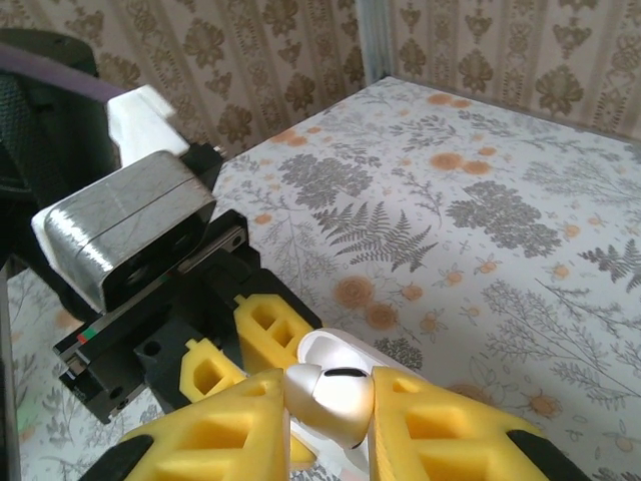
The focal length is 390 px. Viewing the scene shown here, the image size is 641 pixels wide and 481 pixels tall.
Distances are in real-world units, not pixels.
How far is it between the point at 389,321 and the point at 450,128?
34.4 cm

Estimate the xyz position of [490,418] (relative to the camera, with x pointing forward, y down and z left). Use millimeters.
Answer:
(67, 31, -29)

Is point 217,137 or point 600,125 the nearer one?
point 600,125

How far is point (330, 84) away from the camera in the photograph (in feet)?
2.526

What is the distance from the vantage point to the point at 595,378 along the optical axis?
287 mm

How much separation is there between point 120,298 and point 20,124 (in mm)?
78

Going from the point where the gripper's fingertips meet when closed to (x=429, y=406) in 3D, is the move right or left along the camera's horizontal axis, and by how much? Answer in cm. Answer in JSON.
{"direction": "right", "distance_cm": 1.8}

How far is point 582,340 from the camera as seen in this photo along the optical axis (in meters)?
0.309

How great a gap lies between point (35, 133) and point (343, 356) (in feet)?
0.469

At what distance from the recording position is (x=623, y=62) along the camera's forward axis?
467 millimetres

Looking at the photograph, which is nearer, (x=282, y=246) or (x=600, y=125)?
(x=282, y=246)

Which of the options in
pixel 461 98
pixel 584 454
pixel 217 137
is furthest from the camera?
pixel 217 137

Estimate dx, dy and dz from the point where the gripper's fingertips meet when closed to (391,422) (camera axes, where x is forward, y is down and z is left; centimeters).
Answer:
(-2.7, -0.4, -1.0)

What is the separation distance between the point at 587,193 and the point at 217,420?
1.558 ft

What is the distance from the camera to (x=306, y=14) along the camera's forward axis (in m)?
0.676

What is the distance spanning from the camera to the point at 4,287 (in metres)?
0.511

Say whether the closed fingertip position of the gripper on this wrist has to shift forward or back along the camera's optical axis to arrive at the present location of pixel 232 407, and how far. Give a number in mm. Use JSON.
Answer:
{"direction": "back", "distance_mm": 20}

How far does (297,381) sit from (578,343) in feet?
1.016

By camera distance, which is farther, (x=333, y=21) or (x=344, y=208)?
(x=333, y=21)

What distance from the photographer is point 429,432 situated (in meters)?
0.073

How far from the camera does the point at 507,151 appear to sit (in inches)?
19.91

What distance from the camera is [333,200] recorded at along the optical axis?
19.84 inches

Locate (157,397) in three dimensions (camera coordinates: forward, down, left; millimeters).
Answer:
(140, 57, 60)

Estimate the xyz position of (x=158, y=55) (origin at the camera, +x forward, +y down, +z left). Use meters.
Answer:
(0.574, -0.273, 0.244)

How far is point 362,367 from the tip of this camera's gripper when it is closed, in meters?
0.049

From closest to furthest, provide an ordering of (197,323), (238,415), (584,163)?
(238,415), (197,323), (584,163)

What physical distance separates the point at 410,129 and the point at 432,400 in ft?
1.856
